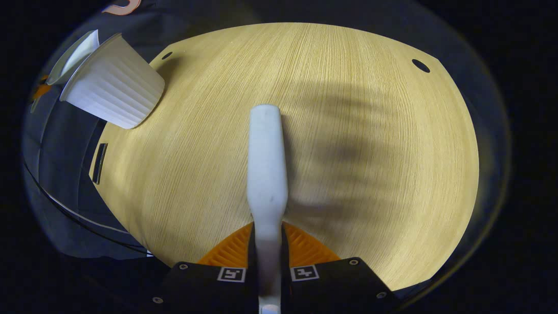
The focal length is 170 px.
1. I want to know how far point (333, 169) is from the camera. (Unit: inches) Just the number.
6.6
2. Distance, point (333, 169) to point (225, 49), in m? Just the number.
0.321
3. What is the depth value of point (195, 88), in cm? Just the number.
23.2
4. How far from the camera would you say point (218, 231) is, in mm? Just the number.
165
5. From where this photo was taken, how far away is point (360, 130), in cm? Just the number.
17.6
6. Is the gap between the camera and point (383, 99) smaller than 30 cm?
yep
